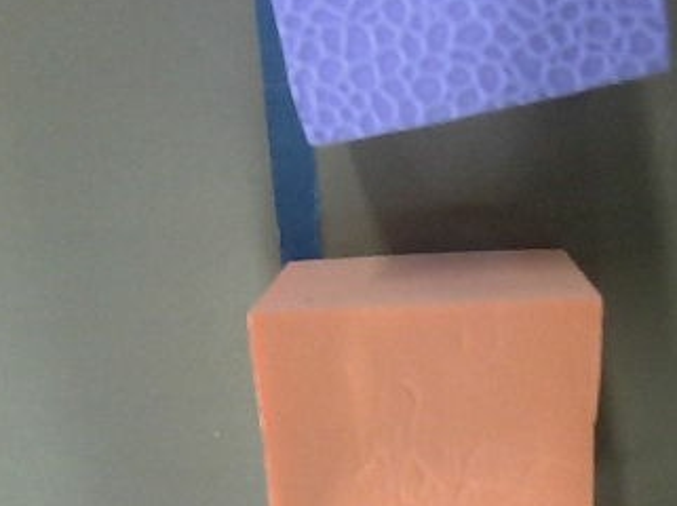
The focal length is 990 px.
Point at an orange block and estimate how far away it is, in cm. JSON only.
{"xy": [429, 382], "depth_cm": 17.3}
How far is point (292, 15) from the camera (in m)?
0.151
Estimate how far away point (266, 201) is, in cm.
22.2
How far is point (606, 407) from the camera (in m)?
0.234
